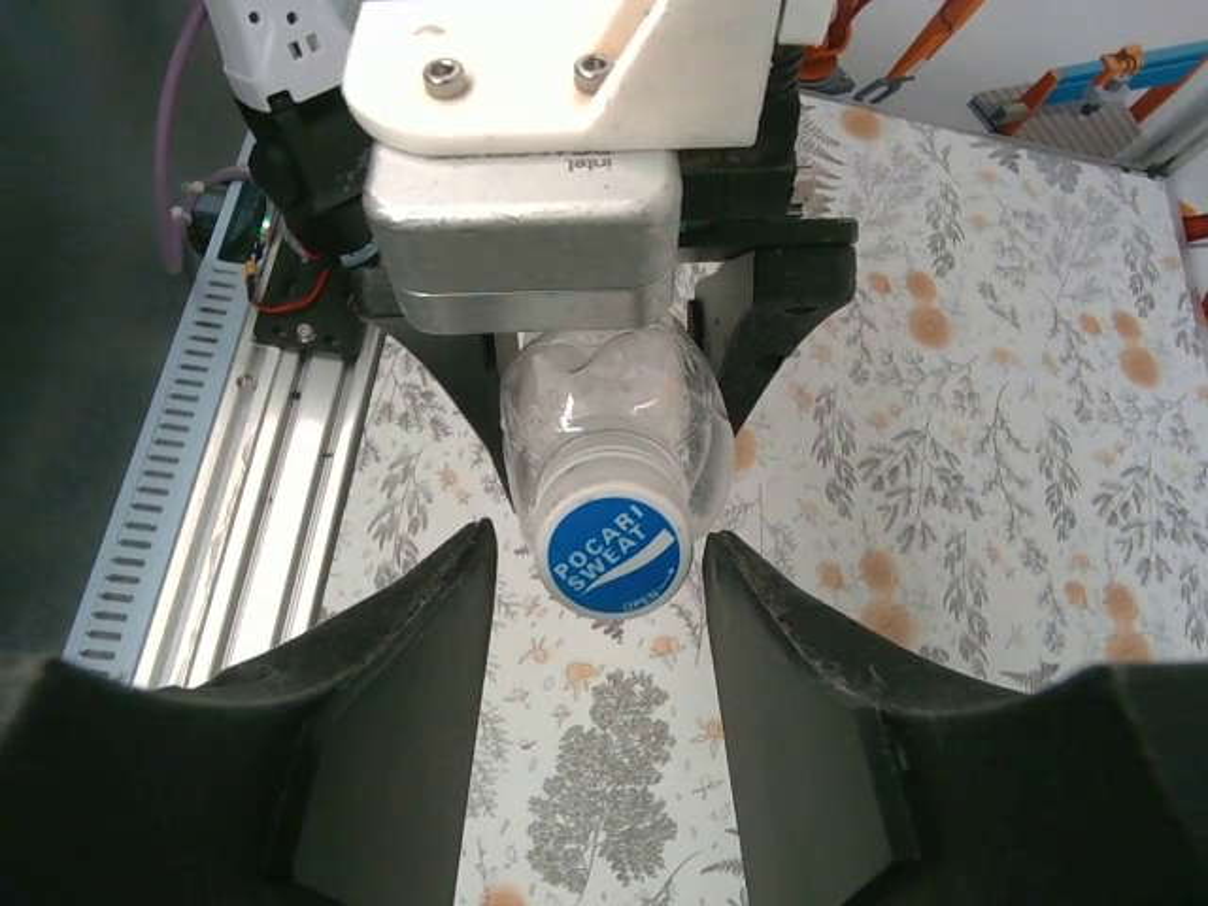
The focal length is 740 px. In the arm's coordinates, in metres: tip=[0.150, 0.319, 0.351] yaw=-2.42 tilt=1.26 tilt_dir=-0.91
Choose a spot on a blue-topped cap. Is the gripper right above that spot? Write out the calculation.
Blue-topped cap: at (618, 550)
Where the gripper would land: (599, 545)
Error right in the image ≈ 0.001 m
Error up in the image ≈ -0.005 m
Image right, in the arm's axes = (cos(yaw), sin(yaw)) = (cos(-2.42), sin(-2.42)) = (-0.751, -0.661)
Image up, in the arm's axes = (-sin(yaw), cos(yaw)) = (0.661, -0.751)
Move = error right * image right + error up * image up = 0.001 * (-0.751, -0.661) + (-0.005) * (0.661, -0.751) = (-0.004, 0.003) m
Target = tip + move = (0.150, 0.319) + (-0.004, 0.003) = (0.146, 0.322) m
Distance to move = sqrt((-0.004)^2 + 0.003^2) = 0.005 m
Lined up (within 0.02 m)? 0.005 < 0.02, so yes
